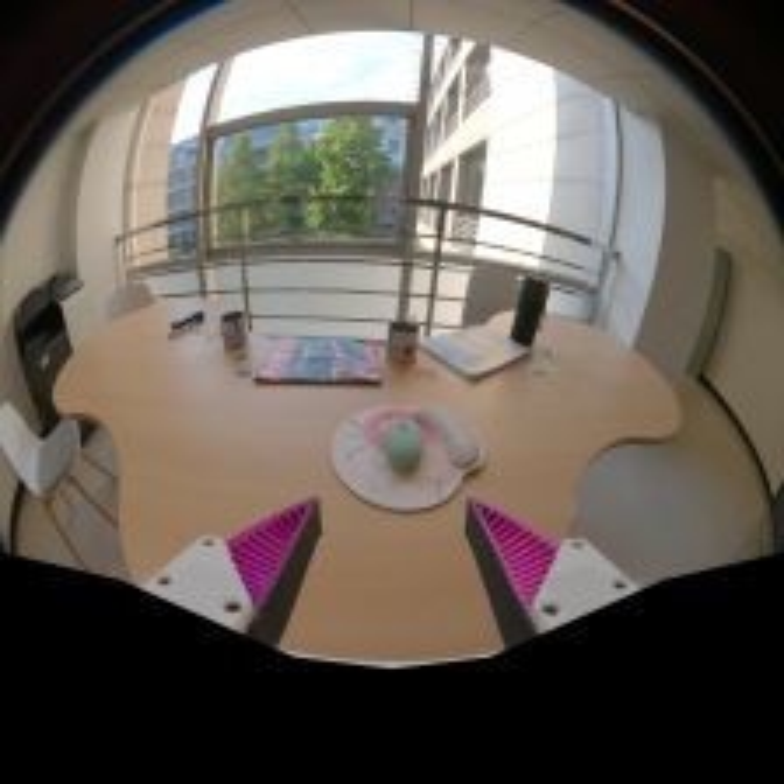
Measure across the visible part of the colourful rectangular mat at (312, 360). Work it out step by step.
Physical size ≈ 27.6 cm
Endpoints: (267, 360), (383, 360)
Size in pixels = 383 - 267 = 116 px
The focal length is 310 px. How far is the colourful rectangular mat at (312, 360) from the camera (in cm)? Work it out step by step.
Depth = focal length × physical size / size in pixels = 310 × 27.6 / 116 = 73.8 cm
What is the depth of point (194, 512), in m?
0.348
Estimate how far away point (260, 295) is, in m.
2.008
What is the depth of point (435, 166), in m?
1.638
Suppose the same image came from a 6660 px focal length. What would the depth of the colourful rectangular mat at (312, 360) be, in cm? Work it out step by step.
Depth = focal length × physical size / size in pixels = 6660 × 27.6 / 116 = 1584.6 cm
